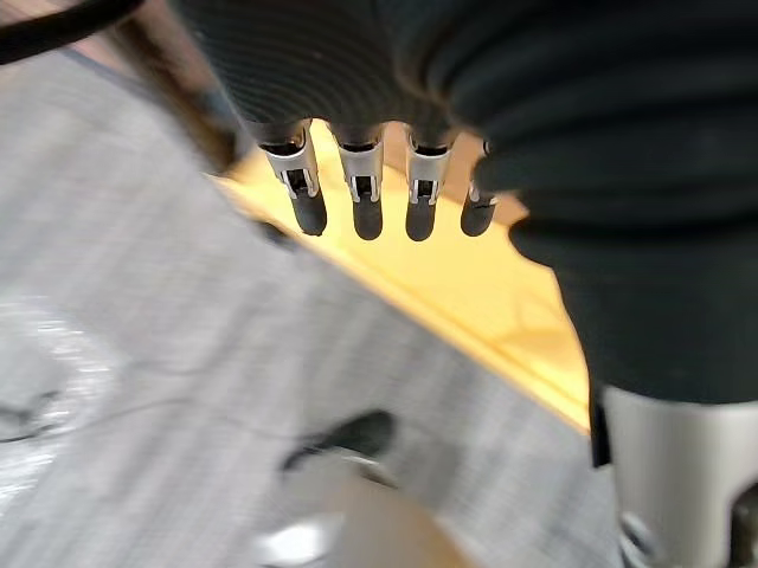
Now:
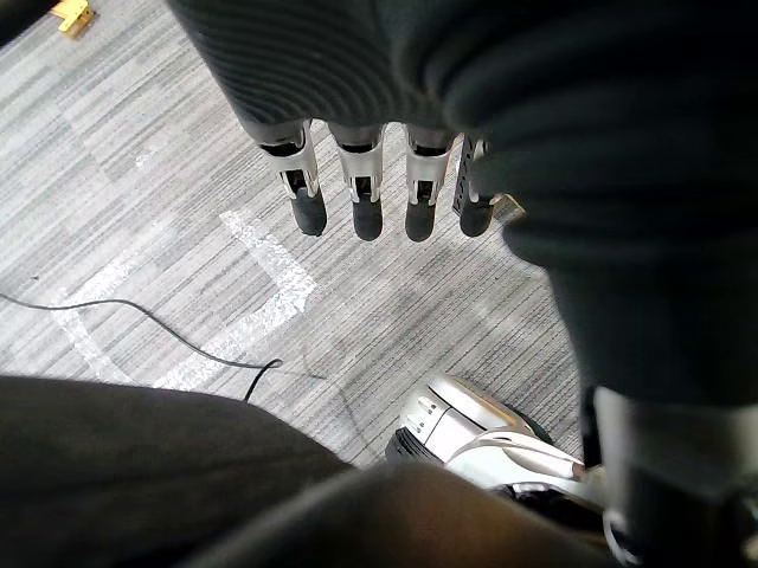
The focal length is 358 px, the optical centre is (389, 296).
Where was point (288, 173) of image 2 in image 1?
on the gripper
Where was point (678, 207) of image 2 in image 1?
on the gripper
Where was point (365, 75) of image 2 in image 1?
on the gripper
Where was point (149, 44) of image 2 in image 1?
out of view
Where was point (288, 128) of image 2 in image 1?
on the gripper
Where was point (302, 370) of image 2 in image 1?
[120, 470]
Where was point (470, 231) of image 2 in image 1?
on the gripper
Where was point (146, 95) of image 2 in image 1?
out of view
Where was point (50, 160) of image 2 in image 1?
out of view
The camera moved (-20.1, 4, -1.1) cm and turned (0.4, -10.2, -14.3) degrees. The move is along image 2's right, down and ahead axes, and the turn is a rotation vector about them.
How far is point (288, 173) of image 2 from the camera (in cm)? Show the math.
Match in image 1: it moves with the camera, so can't triangulate
Depth by eye ≈ 13.1 cm
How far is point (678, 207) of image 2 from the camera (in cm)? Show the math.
Match in image 1: it moves with the camera, so can't triangulate
Depth by eye ≈ 5.0 cm
